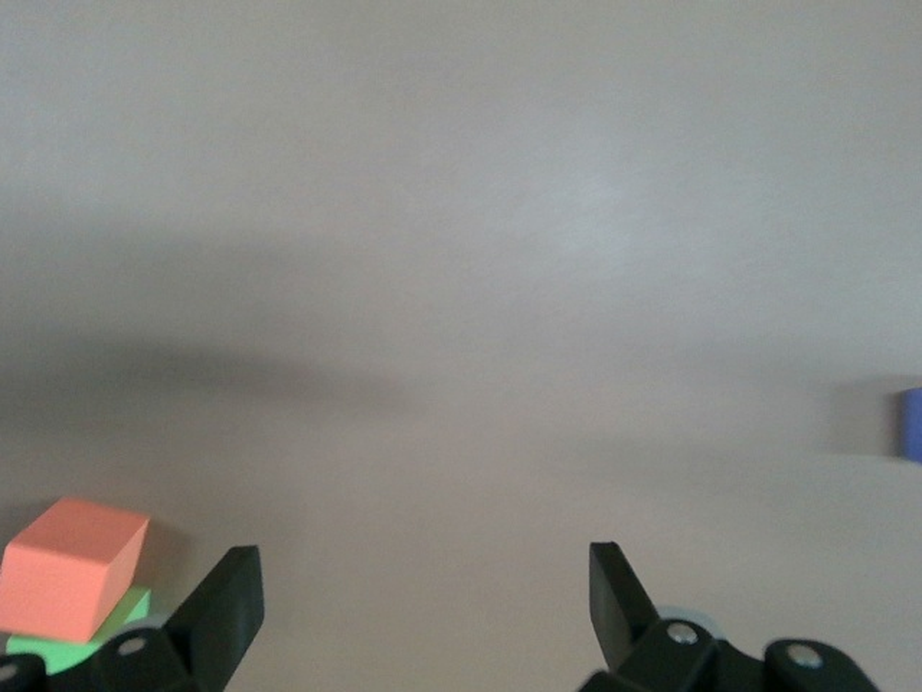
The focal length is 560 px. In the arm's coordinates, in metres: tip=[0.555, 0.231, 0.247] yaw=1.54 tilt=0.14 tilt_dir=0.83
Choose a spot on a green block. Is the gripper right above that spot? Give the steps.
Green block: pixel (62, 655)
Where the gripper would land: (410, 360)
Offset right in the picture ≈ -0.236 m
Offset up in the picture ≈ -0.177 m
Picture right, in the arm's axes = (cos(yaw), sin(yaw)) = (cos(1.54), sin(1.54)) = (0.031, 1.000)
Picture up, in the arm's axes = (-sin(yaw), cos(yaw)) = (-1.000, 0.031)
Move = offset right · picture right + offset up · picture up = -0.236 · (0.031, 1.000) + (-0.177) · (-1.000, 0.031) = (0.170, -0.241) m
New position = tip + move = (0.555, 0.231) + (0.170, -0.241) = (0.725, -0.010) m
Distance to move = √(0.170² + (-0.241)²) = 0.295 m
Lined up (within 0.02 m)? 0.295 ≥ 0.02, so no
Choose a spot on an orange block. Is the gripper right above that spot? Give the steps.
Orange block: pixel (68, 565)
Where the gripper would land: (410, 360)
Offset right in the picture ≈ -0.224 m
Offset up in the picture ≈ -0.113 m
Picture right, in the arm's axes = (cos(yaw), sin(yaw)) = (cos(1.54), sin(1.54)) = (0.031, 1.000)
Picture up, in the arm's axes = (-sin(yaw), cos(yaw)) = (-1.000, 0.031)
Move = offset right · picture right + offset up · picture up = -0.224 · (0.031, 1.000) + (-0.113) · (-1.000, 0.031) = (0.106, -0.228) m
New position = tip + move = (0.555, 0.231) + (0.106, -0.228) = (0.661, 0.003) m
Distance to move = √(0.106² + (-0.228)²) = 0.251 m
Lined up (within 0.02 m)? 0.251 ≥ 0.02, so no
